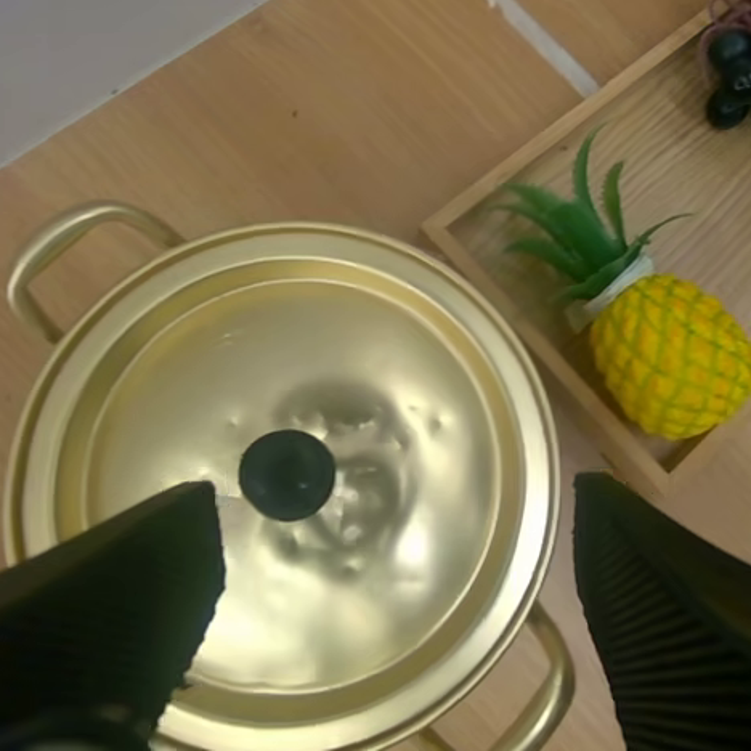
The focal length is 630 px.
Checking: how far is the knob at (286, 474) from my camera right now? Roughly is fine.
Around 17 cm

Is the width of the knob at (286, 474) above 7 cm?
No

